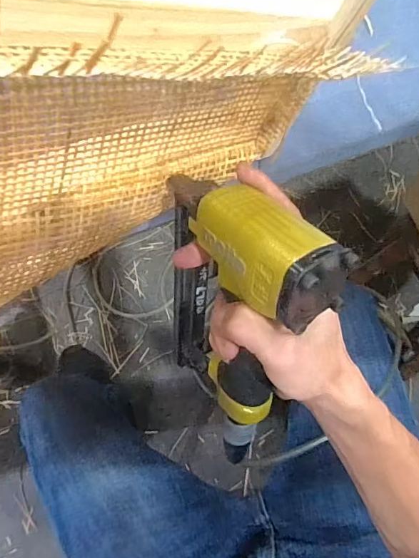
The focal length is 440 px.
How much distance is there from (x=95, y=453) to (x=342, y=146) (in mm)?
446

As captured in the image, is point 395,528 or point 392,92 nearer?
point 395,528

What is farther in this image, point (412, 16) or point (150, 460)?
point (150, 460)

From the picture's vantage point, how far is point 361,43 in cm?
41.3

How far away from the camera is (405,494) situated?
301mm

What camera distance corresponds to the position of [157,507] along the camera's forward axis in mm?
523

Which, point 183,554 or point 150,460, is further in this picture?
point 150,460

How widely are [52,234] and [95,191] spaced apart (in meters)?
0.038

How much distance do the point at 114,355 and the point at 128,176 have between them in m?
0.888

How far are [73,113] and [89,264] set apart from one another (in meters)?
1.001

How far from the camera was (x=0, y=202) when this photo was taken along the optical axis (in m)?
0.255

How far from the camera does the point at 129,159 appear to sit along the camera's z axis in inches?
11.13

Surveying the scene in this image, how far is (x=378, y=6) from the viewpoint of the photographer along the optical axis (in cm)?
42.0

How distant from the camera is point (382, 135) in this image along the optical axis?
390 millimetres

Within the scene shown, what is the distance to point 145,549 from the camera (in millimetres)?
502

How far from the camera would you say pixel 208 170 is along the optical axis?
0.331 meters

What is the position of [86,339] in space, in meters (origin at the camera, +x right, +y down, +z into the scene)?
(-0.300, 0.145, 1.132)

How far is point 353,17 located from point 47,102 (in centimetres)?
20.1

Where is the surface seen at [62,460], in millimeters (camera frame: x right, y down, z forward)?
(-172, 213, 552)

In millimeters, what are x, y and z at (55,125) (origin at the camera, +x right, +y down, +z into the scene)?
(-78, -80, 229)

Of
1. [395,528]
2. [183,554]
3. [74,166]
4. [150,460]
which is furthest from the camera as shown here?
[150,460]

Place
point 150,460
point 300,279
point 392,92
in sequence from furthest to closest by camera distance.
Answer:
point 150,460 → point 392,92 → point 300,279

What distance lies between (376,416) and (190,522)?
31.9cm
